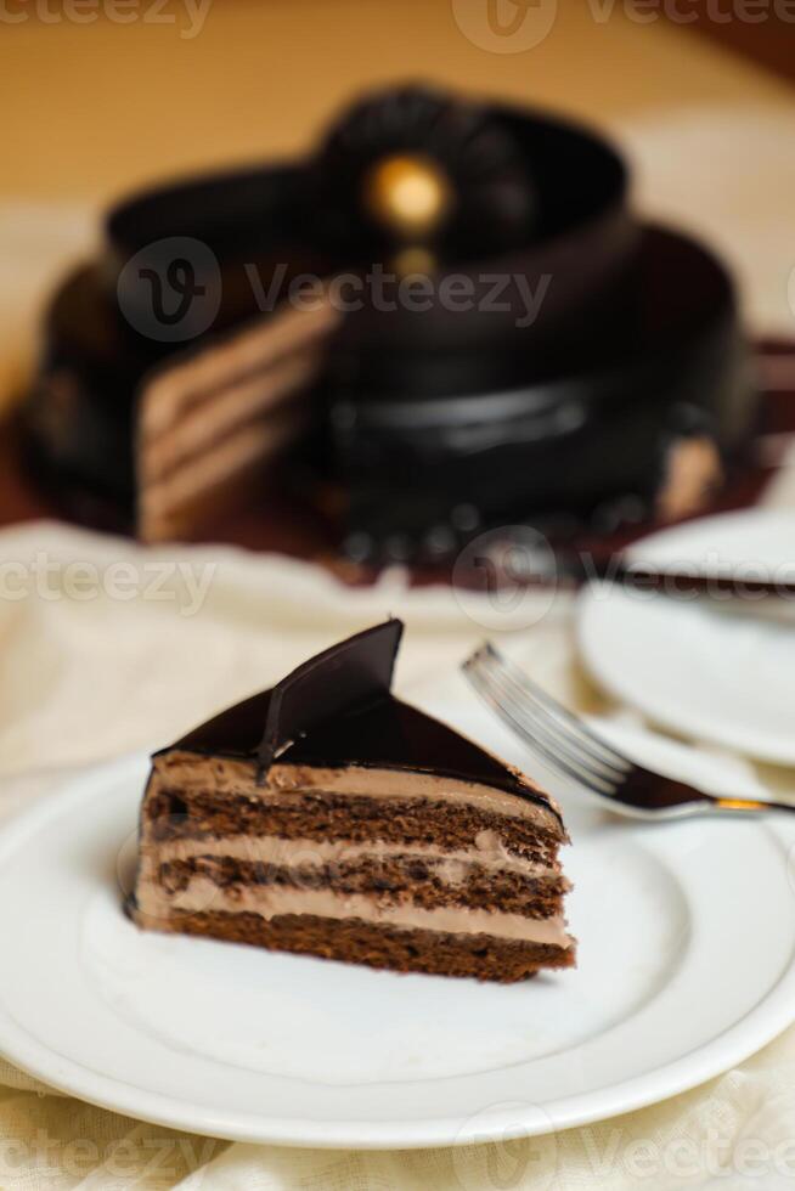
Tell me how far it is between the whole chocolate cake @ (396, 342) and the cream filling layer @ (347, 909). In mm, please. 294 mm
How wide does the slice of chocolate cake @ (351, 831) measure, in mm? 75 mm
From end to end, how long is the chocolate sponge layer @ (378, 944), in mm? 98 mm
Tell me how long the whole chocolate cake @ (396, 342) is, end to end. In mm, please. 241 mm
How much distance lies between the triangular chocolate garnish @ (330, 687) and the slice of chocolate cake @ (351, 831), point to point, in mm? 33 mm
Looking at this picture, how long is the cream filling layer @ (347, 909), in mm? 96 mm
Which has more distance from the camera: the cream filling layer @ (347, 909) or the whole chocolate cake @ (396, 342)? the whole chocolate cake
